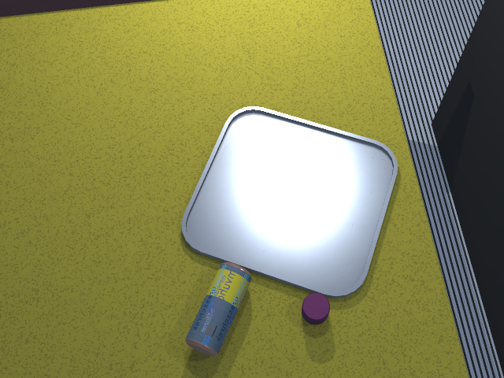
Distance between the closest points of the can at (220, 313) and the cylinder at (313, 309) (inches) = 3
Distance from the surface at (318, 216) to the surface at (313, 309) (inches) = 7
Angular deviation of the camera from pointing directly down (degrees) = 26
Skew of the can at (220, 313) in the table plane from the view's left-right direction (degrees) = 67
